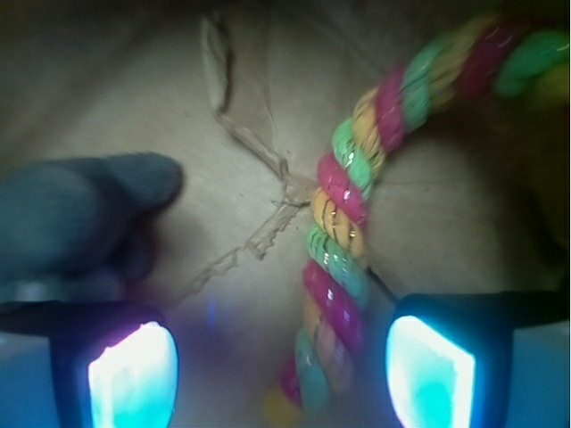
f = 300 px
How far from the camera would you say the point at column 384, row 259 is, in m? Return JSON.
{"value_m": 0.093}

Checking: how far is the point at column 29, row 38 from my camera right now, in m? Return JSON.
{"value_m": 0.084}

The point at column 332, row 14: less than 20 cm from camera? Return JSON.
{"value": true}

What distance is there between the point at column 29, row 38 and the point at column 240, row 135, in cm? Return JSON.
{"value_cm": 7.6}

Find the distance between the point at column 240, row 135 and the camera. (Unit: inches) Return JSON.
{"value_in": 3.7}

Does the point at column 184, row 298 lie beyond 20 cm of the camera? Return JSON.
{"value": false}

